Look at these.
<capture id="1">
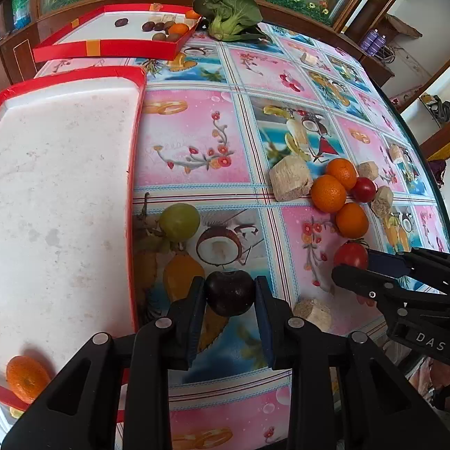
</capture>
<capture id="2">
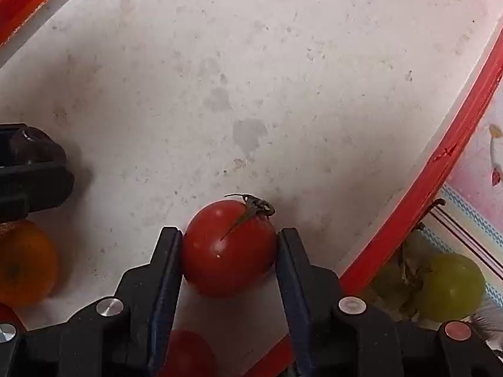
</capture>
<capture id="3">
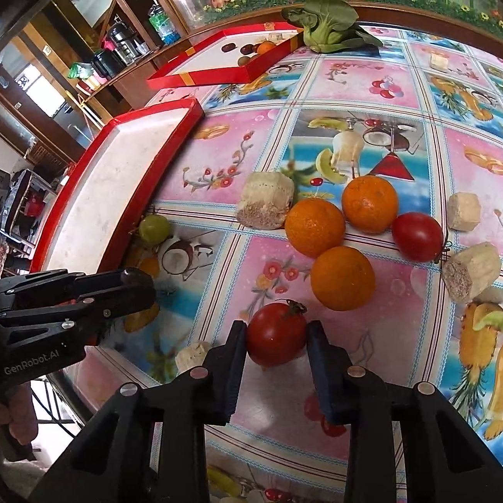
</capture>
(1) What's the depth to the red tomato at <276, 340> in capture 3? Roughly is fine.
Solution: 0.10m
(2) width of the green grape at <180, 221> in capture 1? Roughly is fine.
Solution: 0.03m
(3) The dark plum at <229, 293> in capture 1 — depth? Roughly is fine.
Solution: 0.11m
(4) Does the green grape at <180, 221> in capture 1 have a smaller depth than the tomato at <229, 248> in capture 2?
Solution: No
